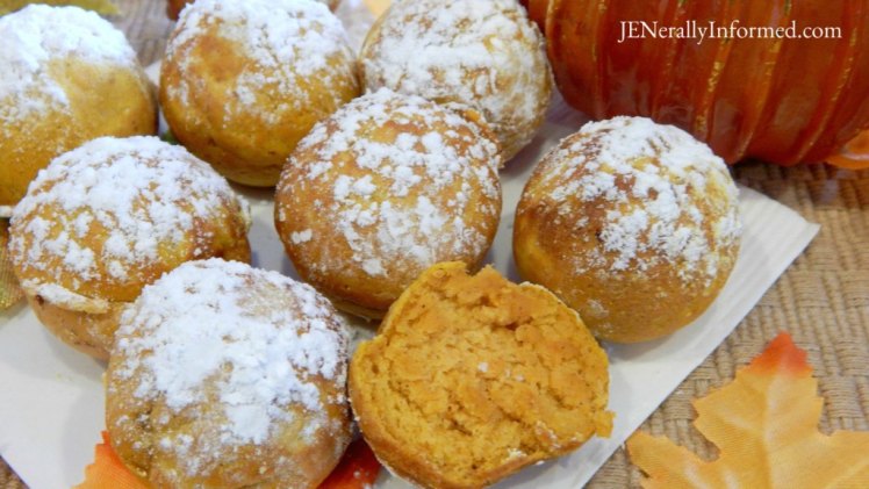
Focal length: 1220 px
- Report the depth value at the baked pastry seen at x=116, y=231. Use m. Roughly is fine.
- Estimated at 0.23m.
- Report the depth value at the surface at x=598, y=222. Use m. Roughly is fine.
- Estimated at 0.23m.
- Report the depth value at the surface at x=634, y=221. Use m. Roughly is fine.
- Estimated at 0.23m.
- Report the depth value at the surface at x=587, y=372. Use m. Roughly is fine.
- Estimated at 0.23m.
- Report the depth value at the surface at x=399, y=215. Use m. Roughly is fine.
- Estimated at 0.24m.
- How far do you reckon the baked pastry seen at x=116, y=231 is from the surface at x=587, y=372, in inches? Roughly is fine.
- Close to 4in.
